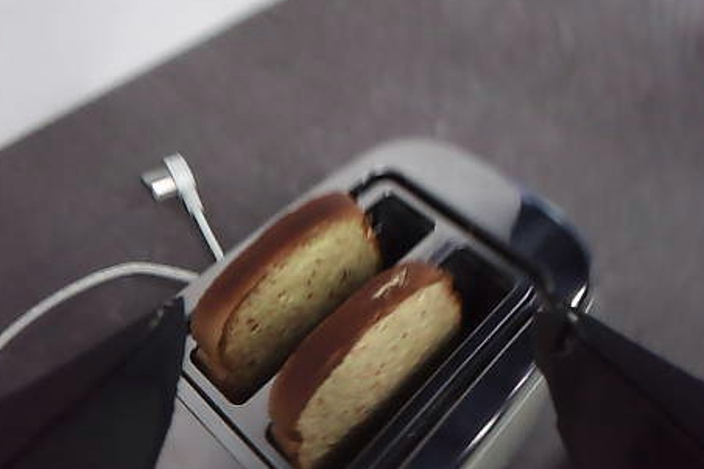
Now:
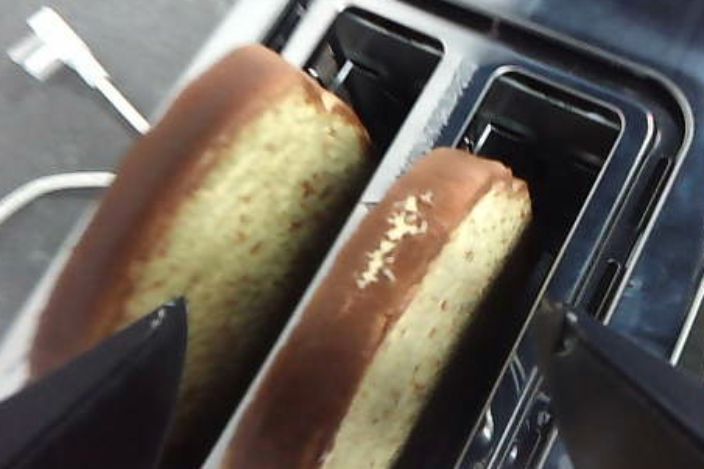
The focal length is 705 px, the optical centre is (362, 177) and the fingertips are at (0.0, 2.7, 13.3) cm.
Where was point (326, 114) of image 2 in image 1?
[367, 239]
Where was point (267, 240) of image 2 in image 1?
[316, 294]
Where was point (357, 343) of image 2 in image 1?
[364, 320]
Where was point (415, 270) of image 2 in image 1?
[397, 298]
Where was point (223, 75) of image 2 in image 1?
[329, 200]
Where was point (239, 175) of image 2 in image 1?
[321, 247]
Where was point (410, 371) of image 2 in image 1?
[379, 358]
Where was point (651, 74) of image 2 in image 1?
[535, 270]
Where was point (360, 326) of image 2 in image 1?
[367, 313]
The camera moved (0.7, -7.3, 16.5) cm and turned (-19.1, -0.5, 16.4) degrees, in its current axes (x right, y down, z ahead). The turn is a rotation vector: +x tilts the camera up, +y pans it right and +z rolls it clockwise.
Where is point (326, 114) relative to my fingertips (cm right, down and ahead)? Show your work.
In image 1: (367, 239)
Lens distortion: small
With the camera's turn undone = (367, 239) rotated by (19.1, 0.5, -16.4) degrees = (357, -1)
Parallax in y = -1 - 114 = -115 px
Pixels from centre = -1 - 177 = -178 px
Depth = (focal length × move down - pixels from centre × move ahead) / parallax = (705 × (-7.3) - (-178) × 16.5) / (-115) = (-5146.5 - (-2937)) / (-115) = -2209.5 / (-115) = 19.2 cm
Right of the camera = (x - centre x) × depth / focal length = (326 - 362) × 19.2 / 705 = -1.0 cm
Down from the camera = (y - centre y) × depth / focal length = (114 - 177) × 19.2 / 705 = -1.7 cm
Offset = (right, down, depth) - fingertips = (-1.0, -1.7, 19.2) - (0.0, 2.7, 13.3) = (-1.0, -4.4, 5.9) cm
Between the fingers? no
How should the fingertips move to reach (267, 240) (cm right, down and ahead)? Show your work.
In image 1: (316, 294)
Lens distortion: small
With the camera's turn undone = (316, 294) rotated by (19.1, 0.5, -16.4) degrees = (323, 67)
Parallax in y = 67 - 240 = -173 px
Pixels from centre = 67 - 177 = -110 px
Depth = (focal length × move down - pixels from centre × move ahead) / parallax = (705 × (-7.3) - (-110) × 16.5) / (-173) = (-5146.5 - (-1815)) / (-173) = -3331.5 / (-173) = 19.3 cm
Right of the camera = (x - centre x) × depth / focal length = (267 - 362) × 19.3 / 705 = -2.6 cm
Down from the camera = (y - centre y) × depth / focal length = (240 - 177) × 19.3 / 705 = 1.7 cm
Offset = (right, down, depth) - fingertips = (-2.6, 1.7, 19.3) - (0.0, 2.7, 13.3) = (-2.6, -1.0, 6.0) cm
Between the fingers? no
